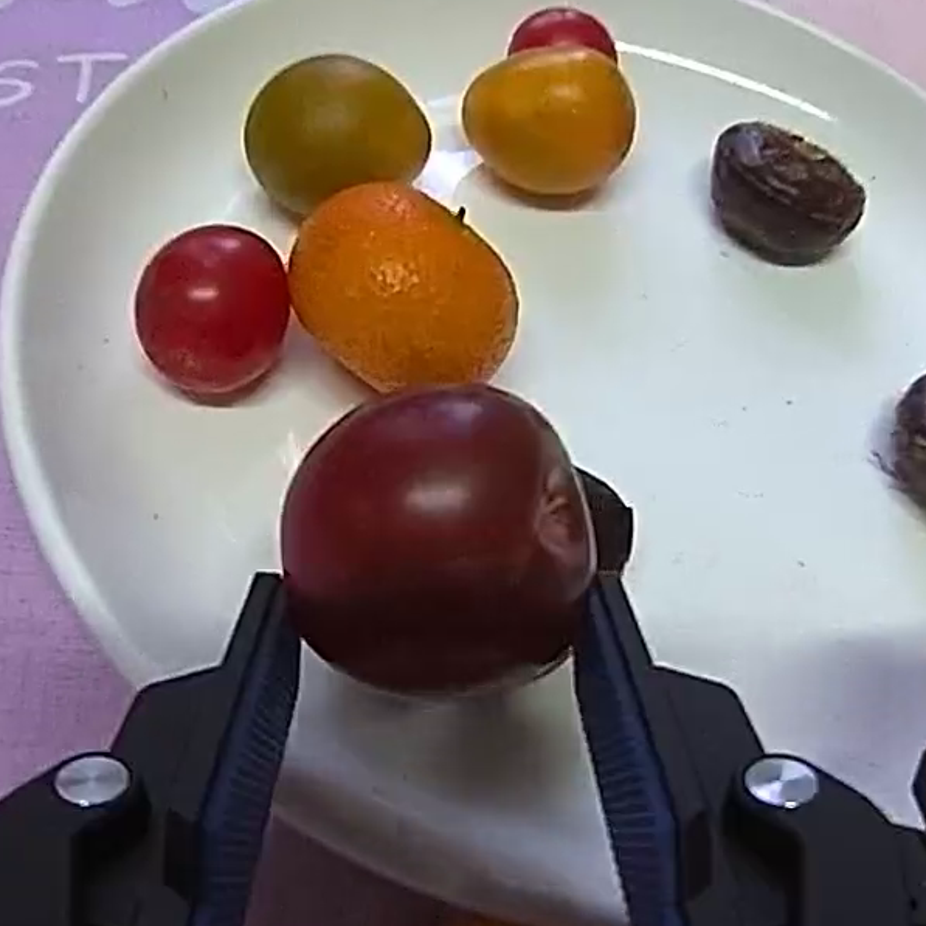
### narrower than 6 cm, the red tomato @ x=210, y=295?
yes

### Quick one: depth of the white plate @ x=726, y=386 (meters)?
0.208 m

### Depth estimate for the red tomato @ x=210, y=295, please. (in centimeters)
17.1 cm

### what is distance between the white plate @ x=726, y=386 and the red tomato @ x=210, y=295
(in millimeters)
115 mm

